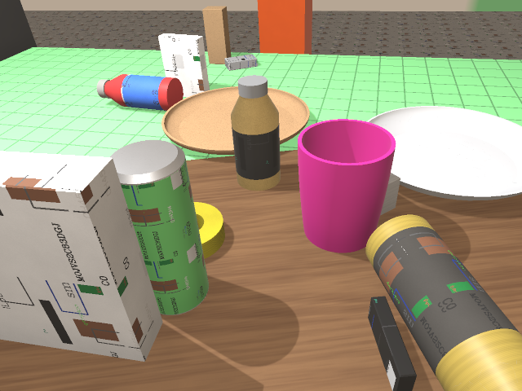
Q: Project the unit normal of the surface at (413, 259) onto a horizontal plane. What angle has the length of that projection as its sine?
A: ~28°
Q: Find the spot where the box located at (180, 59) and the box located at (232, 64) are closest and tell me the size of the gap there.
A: ~121 millimetres
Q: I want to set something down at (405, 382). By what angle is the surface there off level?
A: ~90°
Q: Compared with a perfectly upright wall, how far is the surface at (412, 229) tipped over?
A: ~88°
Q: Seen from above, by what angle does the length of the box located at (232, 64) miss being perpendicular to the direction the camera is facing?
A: ~18°
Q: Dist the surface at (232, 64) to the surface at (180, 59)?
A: ~154 millimetres
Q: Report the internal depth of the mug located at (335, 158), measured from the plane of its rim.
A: ~90 millimetres
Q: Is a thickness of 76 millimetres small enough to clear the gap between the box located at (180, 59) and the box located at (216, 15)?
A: Yes
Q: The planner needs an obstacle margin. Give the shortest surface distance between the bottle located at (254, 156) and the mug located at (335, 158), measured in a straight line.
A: ~30 millimetres
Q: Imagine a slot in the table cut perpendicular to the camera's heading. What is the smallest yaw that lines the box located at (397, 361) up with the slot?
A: ~86°
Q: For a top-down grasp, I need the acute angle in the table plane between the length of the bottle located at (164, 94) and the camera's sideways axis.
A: ~18°
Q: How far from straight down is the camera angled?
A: ~54°
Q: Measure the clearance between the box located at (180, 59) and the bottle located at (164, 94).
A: ~23 millimetres
